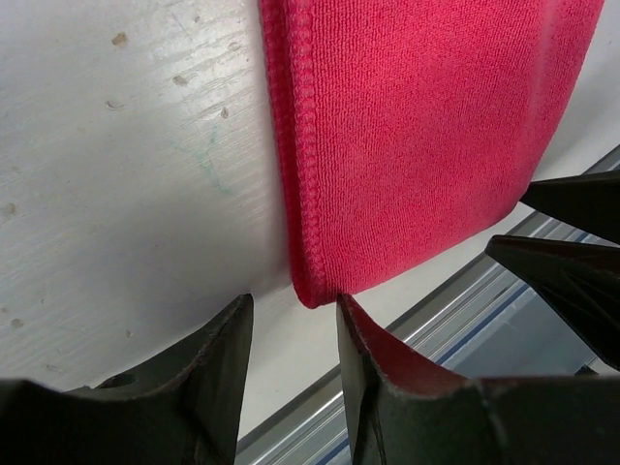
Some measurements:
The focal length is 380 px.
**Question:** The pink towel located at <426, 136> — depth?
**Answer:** It's roughly 14.3 centimetres from the lens.

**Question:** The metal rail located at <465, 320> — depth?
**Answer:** It's roughly 28.4 centimetres from the lens.

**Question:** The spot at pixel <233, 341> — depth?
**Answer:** It's roughly 10.5 centimetres from the lens.

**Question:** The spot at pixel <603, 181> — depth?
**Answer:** It's roughly 17.8 centimetres from the lens.

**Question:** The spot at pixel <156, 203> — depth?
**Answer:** It's roughly 11.4 centimetres from the lens.

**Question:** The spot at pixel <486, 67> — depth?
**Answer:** It's roughly 14.1 centimetres from the lens.

